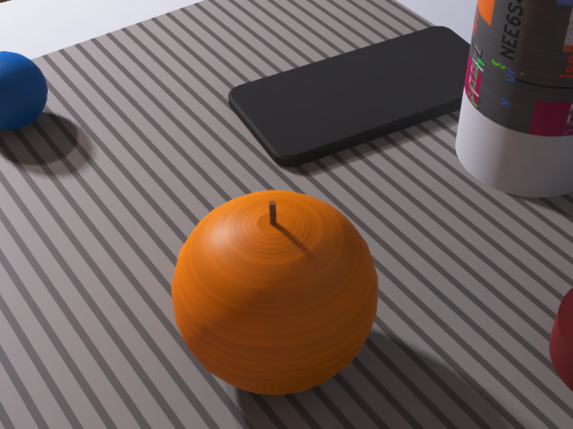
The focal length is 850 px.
Question: Is the spot at 24,171 further back in the scene than the spot at 527,5?
A) No
B) Yes
Answer: B

Question: What is the depth value of the phone @ 354,95?
A) 155.5 cm
B) 48.8 cm
C) 87.1 cm
D) 27.4 cm
Answer: B

Question: depth of the ball @ 6,90
A) 63.9 cm
B) 45.3 cm
Answer: B

Question: the spot at 211,225 further from lens than the spot at 366,81
A) No
B) Yes
Answer: A

Question: If I'm looking through this camera, how far away is the spot at 503,286?
A) 39.2 cm
B) 8.9 cm
C) 81.9 cm
D) 18.7 cm
Answer: A

Question: Please compute the straight-line distance between the ball @ 6,90 and the spot at 527,5.
A) 14.0 cm
B) 26.8 cm
Answer: B

Question: I want to know how far the spot at 246,301 is from the camera.
A) 30.3 cm
B) 100.5 cm
C) 183.1 cm
D) 55.1 cm
Answer: A

